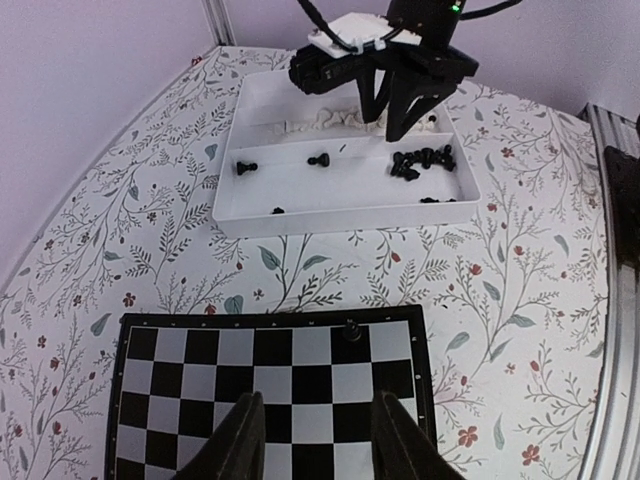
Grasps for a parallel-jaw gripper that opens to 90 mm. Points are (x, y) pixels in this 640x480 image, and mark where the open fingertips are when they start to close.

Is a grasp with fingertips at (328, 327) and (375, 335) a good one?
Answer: Yes

